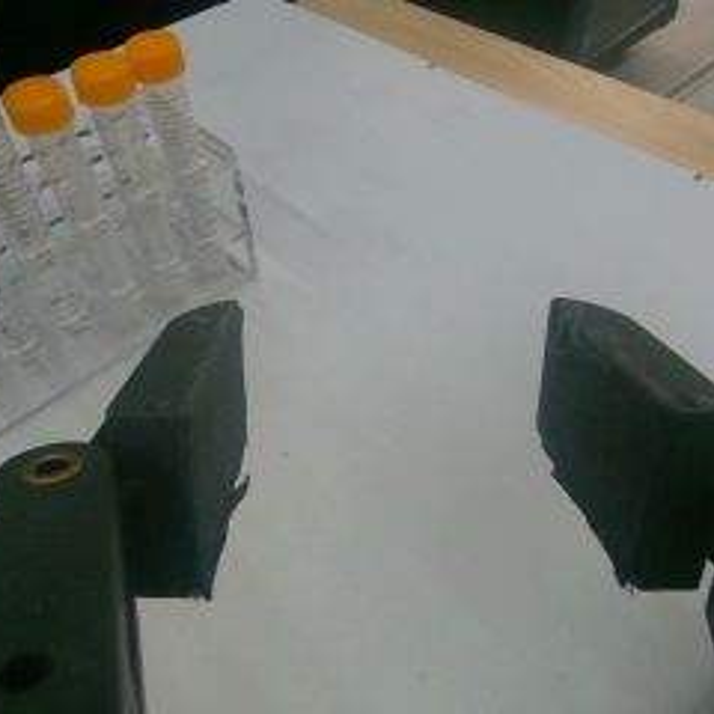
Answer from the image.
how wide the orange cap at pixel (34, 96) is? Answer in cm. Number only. 1.9
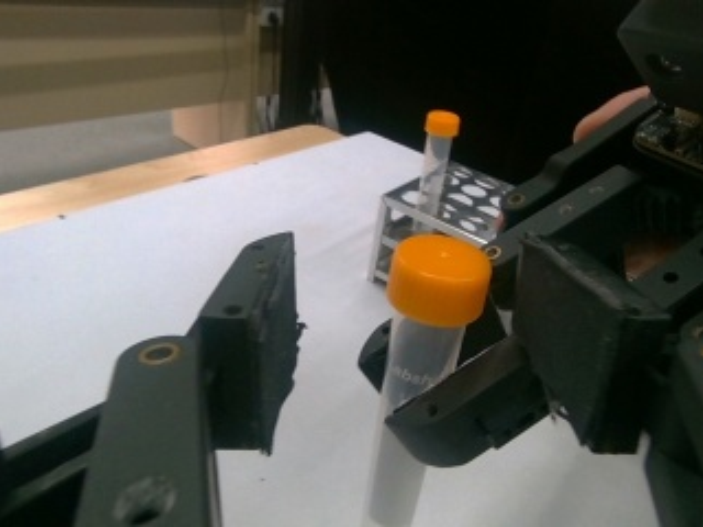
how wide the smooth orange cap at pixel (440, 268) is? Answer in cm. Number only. 2.0
